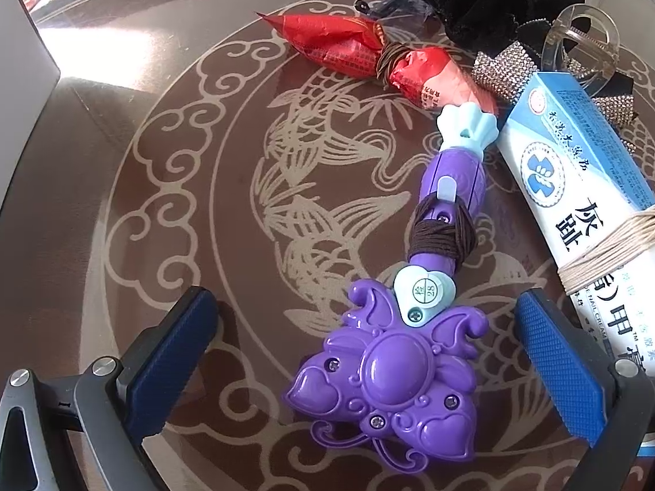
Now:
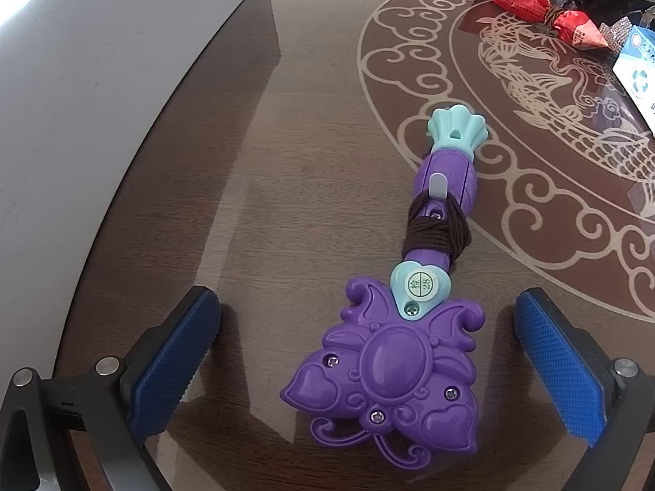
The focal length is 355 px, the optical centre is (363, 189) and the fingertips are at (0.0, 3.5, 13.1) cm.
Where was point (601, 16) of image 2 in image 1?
[478, 40]
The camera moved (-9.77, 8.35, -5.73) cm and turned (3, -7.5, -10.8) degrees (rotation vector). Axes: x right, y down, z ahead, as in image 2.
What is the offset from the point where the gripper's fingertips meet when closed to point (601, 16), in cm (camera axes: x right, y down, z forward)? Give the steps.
Match in image 1: (478, 40)
Lens distortion: too large to triangulate
Depth ~ 20.7 cm
Right of the camera ~ 18.6 cm
Down from the camera ~ -13.6 cm
Offset = (right, down, depth) - fingertips = (18.6, -13.6, 20.7) - (0.0, 3.5, 13.1) = (18.6, -17.1, 7.6) cm
Would the fingertips close on that exact spot? no
